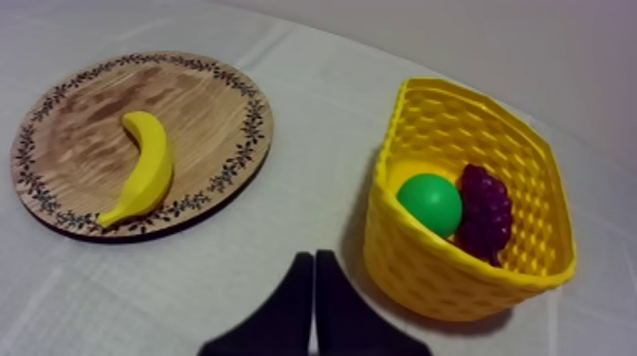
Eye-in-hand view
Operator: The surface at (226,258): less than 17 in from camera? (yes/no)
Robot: yes
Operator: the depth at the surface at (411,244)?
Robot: around 8.9 in
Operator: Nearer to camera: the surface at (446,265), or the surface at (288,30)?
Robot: the surface at (446,265)
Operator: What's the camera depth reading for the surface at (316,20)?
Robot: around 23.8 in
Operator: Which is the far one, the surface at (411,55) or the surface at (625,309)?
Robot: the surface at (411,55)
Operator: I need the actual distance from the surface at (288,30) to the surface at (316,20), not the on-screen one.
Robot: around 2.3 in
